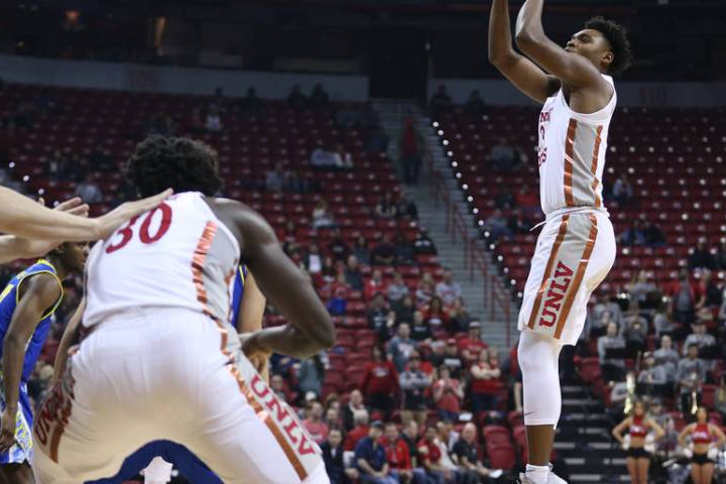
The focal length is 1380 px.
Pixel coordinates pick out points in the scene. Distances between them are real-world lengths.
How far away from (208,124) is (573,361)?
395 inches

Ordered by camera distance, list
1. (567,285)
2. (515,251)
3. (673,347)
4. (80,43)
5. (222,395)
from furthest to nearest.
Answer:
(80,43)
(515,251)
(673,347)
(567,285)
(222,395)

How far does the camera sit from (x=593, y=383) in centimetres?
1987

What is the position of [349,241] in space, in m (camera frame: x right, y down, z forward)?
(-0.23, -0.01, 23.19)

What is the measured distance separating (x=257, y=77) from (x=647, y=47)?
28.7ft

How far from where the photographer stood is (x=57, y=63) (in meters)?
28.5

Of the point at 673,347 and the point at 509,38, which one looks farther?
the point at 673,347

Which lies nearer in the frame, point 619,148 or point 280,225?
point 280,225

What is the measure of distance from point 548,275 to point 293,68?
24.7 meters

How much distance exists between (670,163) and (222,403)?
24409mm

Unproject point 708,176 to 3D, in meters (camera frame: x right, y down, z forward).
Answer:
(6.69, -1.26, 26.67)

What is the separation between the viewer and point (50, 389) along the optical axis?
4.21 meters

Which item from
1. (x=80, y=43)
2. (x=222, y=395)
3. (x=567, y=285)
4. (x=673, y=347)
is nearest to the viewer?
(x=222, y=395)

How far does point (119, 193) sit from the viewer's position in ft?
75.5

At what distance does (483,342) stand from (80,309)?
53.3 ft

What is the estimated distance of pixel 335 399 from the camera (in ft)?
54.0

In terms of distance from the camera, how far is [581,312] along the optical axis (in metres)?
6.40

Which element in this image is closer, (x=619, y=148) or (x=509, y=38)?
(x=509, y=38)

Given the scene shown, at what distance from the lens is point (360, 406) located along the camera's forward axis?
16.8m

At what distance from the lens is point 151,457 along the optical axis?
603 cm

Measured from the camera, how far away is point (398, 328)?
64.0 ft

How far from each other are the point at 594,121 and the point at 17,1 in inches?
915

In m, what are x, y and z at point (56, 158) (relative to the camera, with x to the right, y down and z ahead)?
(-5.31, -1.44, 23.83)
